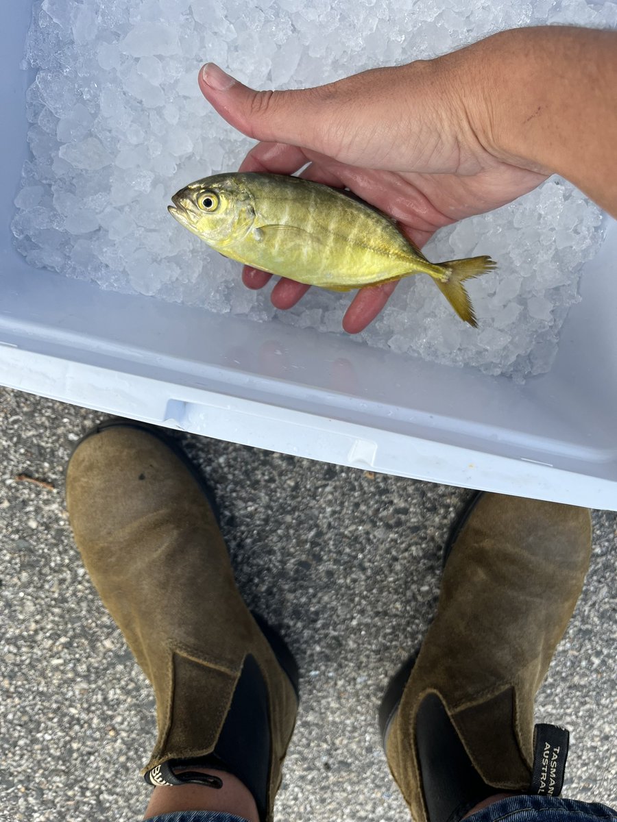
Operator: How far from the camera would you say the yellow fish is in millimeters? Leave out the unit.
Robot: 372
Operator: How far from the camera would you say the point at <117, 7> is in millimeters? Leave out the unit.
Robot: 429
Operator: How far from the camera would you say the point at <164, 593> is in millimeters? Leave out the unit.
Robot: 463
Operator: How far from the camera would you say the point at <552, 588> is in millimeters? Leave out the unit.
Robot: 473
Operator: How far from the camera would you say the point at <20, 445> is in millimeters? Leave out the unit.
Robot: 470
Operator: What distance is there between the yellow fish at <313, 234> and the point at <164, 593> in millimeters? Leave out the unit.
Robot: 224
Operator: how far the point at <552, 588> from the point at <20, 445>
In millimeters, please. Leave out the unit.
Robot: 322
